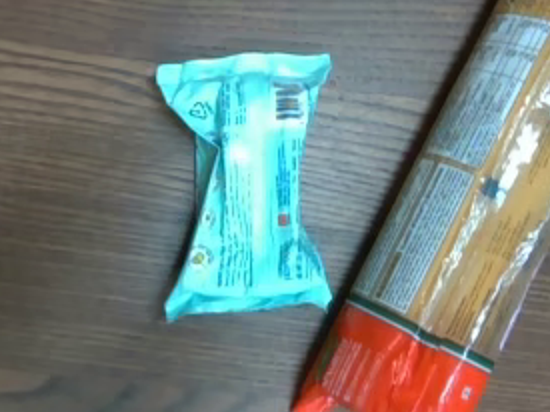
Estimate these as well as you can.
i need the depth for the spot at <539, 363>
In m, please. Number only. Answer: 0.361
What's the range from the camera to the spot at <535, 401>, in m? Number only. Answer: 0.361
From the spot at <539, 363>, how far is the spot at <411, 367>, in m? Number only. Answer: 0.106
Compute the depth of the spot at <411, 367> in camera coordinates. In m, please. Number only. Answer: 0.298
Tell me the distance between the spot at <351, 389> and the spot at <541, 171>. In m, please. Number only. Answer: 0.135
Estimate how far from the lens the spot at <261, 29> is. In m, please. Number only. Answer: 0.339
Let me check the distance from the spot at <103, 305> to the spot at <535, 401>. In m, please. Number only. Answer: 0.241
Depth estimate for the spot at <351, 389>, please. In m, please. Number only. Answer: 0.306
